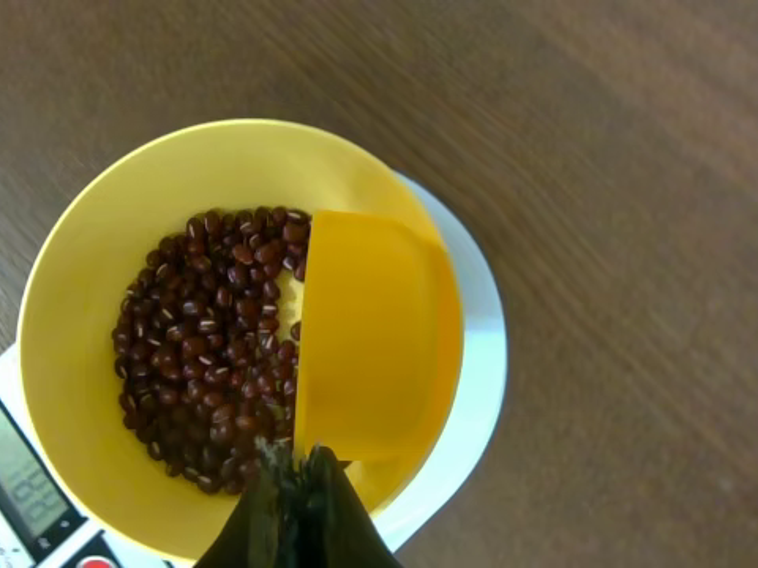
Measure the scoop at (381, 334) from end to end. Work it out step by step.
Actual size ~ 5.6 cm
Edge pixels: (373, 460), (389, 217)
Size in the image = sqrt((389 - 373)**2 + (460 - 217)**2) = 244 px
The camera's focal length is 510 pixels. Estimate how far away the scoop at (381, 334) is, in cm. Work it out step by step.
Depth = focal length * actual size / size in the image = 510 * 5.6 / 244 = 11.7 cm
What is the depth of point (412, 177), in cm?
23.5
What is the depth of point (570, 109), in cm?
24.0
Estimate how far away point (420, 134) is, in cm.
24.1
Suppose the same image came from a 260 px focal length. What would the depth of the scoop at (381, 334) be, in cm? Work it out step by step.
Depth = focal length * actual size / size in the image = 260 * 5.6 / 244 = 6.0 cm
